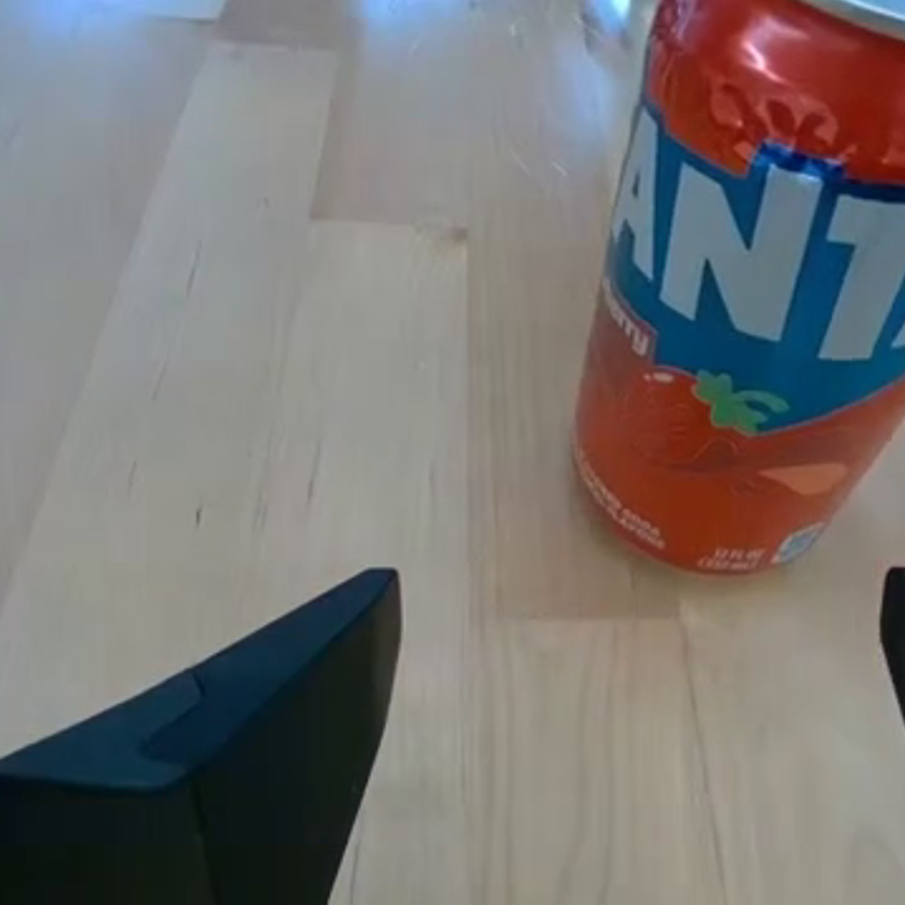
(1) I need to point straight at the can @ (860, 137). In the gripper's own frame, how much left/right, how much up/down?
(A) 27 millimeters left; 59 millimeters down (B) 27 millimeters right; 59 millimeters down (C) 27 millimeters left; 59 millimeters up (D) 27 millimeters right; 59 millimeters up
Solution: (D)
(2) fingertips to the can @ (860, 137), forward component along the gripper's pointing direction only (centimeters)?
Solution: 1.2 centimeters
